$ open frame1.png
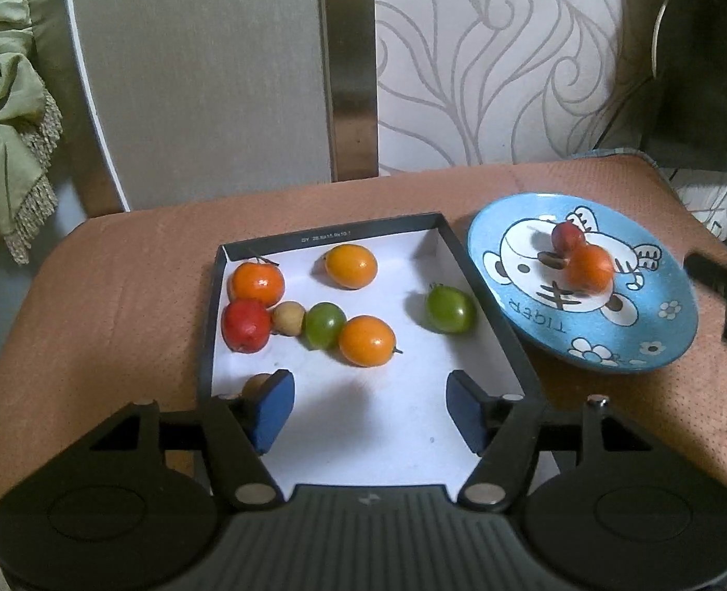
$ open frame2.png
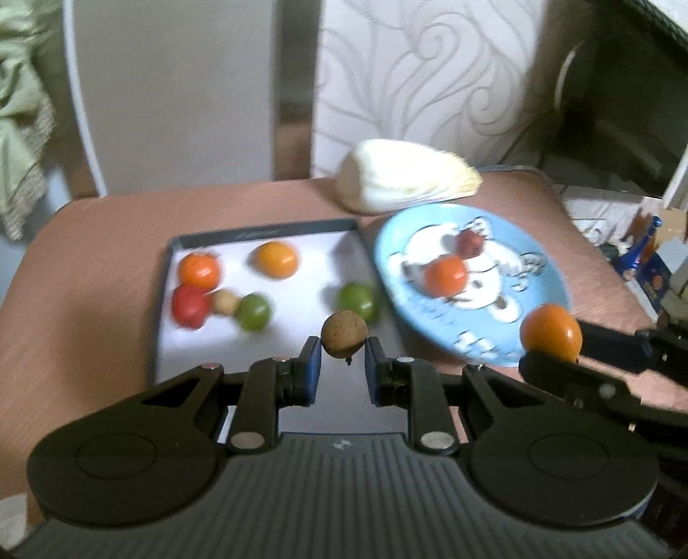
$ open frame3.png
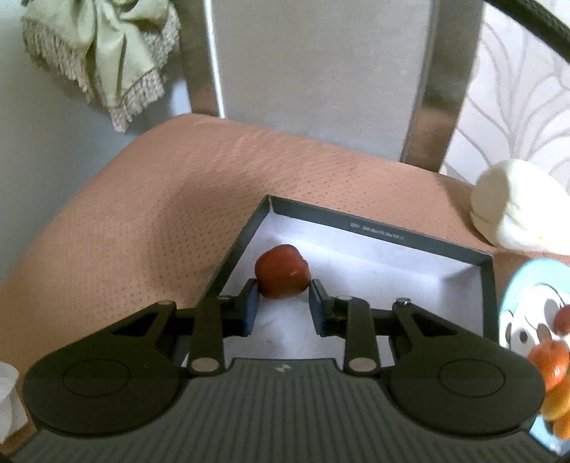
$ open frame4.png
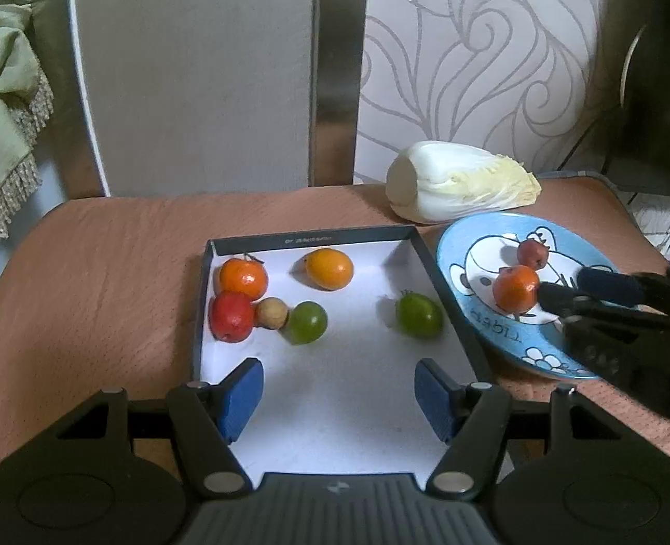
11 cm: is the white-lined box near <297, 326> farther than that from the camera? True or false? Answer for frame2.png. true
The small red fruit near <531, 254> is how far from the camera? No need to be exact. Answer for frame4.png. About 32 cm.
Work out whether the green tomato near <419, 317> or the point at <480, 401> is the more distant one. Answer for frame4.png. That's the green tomato near <419, 317>.
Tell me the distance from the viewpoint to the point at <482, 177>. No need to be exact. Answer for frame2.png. Somewhere near 48 cm.
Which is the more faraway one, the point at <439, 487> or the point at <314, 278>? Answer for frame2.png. The point at <314, 278>, it's more distant.
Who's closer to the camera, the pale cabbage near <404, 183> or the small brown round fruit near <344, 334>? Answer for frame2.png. I'd say the small brown round fruit.
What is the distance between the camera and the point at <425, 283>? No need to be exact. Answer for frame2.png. Depth: 27 cm.
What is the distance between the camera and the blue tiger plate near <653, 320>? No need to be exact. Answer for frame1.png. About 24 cm from the camera.
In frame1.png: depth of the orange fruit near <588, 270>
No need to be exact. 25 cm.
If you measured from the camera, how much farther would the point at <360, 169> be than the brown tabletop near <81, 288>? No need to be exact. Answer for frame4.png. Just about 26 cm.
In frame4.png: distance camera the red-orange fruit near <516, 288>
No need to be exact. 28 cm or so.
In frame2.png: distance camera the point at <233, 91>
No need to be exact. About 34 cm.
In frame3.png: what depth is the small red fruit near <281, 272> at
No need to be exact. Its depth is about 14 cm.
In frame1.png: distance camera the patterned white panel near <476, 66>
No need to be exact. Roughly 44 cm.
